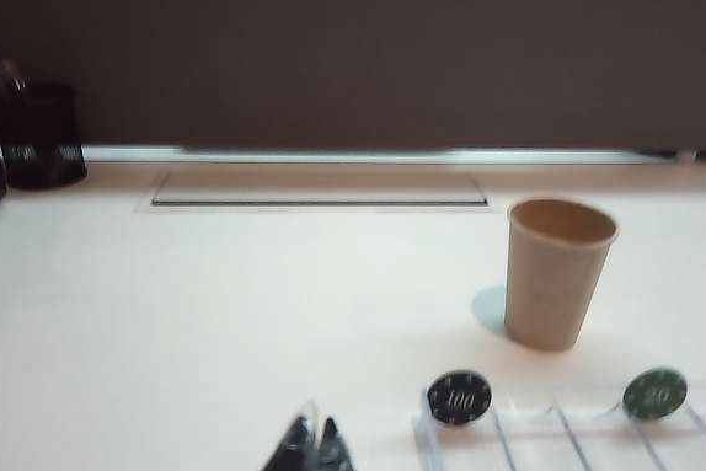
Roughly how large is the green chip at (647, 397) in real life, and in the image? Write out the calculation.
Physical size ≈ 3.8 cm
Opposite edges: (625, 409), (684, 379)
Size in pixels = √((684 − 625)² + (409 − 379)²) = 66 px
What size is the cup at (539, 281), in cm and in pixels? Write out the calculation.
Physical size ≈ 11.0 cm
Opposite edges: (517, 341), (571, 201)
Size in pixels = √((571 − 517)² + (341 − 201)²) = 150 px
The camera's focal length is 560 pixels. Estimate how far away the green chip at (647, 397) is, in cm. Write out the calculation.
Distance = focal length × physical size ÷ size in pixels = 560 × 3.8 ÷ 66 = 32.2 cm
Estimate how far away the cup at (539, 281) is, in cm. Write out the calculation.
Distance = focal length × physical size ÷ size in pixels = 560 × 11.0 ÷ 150 = 41.1 cm
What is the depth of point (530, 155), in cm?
77.6
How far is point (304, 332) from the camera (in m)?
0.41
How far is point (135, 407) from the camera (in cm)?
34.0
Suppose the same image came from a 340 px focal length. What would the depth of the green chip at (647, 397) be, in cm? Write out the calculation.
Distance = focal length × physical size ÷ size in pixels = 340 × 3.8 ÷ 66 = 19.6 cm
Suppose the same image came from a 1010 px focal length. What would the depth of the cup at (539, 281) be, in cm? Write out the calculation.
Distance = focal length × physical size ÷ size in pixels = 1010 × 11.0 ÷ 150 = 74.1 cm
